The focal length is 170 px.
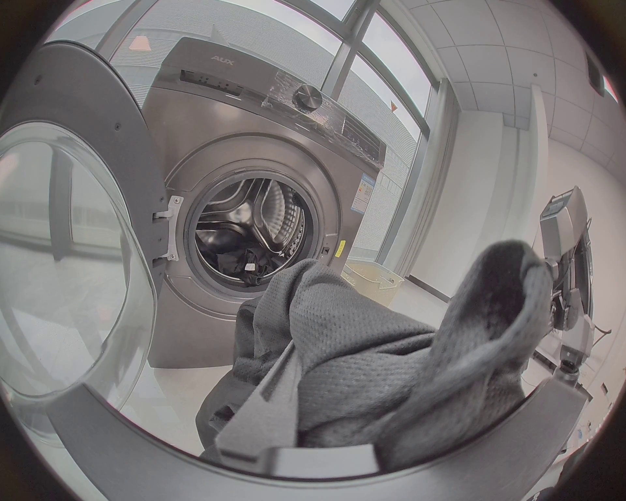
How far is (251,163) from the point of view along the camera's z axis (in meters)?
0.300

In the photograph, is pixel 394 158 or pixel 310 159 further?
pixel 394 158

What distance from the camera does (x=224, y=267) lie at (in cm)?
47.9

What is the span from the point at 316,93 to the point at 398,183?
1860 millimetres

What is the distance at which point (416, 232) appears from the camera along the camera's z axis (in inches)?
73.48

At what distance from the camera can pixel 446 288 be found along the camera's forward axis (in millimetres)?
1912

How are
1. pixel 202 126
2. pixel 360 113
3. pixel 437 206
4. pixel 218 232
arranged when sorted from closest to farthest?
pixel 202 126, pixel 218 232, pixel 360 113, pixel 437 206

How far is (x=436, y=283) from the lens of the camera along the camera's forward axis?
2.018 metres

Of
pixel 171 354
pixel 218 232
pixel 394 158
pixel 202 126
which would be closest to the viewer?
pixel 202 126

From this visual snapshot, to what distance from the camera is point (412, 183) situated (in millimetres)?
1796

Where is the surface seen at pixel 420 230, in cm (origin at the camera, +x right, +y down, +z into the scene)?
(135.3, -25.0, 190.8)

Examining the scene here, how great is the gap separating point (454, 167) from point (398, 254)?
5.190ft

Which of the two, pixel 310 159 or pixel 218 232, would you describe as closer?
pixel 310 159

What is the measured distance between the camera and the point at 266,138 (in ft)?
0.945

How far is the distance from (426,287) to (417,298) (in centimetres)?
58.5

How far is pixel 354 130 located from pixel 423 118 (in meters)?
2.135

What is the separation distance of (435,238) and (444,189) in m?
0.731

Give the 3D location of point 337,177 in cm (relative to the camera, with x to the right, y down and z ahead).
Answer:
(6.2, -18.2, 40.2)

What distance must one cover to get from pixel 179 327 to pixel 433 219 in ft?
9.051

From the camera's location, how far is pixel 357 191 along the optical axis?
0.454 meters

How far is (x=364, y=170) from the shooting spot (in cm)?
43.5

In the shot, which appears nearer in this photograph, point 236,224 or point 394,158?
point 236,224

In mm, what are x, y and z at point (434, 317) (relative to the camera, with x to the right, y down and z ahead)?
(1167, 648, 1346)
